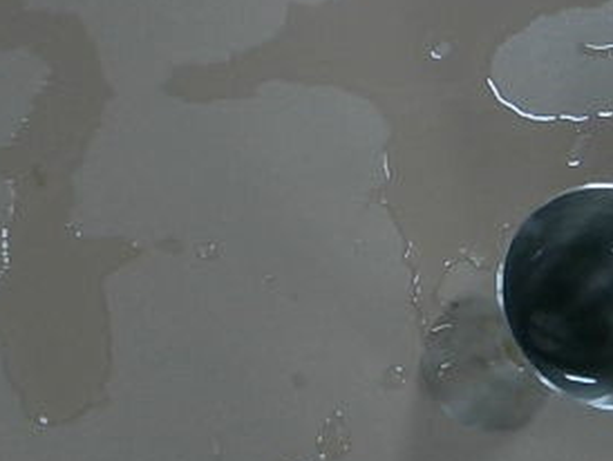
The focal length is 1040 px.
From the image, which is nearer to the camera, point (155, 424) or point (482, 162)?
point (155, 424)

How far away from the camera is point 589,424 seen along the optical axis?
12.82 inches

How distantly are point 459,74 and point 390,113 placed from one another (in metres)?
0.028

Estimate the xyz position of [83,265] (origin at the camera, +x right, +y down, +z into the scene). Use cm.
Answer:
(-7.0, 1.1, 32.9)

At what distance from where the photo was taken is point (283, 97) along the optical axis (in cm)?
34.5

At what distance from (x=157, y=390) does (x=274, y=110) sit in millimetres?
98

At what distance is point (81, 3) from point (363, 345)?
14.9 cm

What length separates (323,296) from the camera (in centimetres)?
33.0

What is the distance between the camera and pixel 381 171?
0.341 m

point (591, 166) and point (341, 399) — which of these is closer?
point (341, 399)

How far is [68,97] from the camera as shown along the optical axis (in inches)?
13.44

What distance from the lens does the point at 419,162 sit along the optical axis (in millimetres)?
342

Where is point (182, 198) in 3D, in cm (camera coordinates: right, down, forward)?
(-4.0, -1.1, 33.5)

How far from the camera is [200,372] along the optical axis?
0.323m

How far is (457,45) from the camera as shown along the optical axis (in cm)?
35.2

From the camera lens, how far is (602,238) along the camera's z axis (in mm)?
237

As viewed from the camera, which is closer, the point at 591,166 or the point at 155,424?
the point at 155,424

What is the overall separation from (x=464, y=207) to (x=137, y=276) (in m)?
0.108

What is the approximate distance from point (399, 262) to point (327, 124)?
0.052m

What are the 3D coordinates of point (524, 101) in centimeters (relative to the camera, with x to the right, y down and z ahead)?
(7.3, -4.3, 34.9)

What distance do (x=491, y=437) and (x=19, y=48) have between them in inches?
7.80
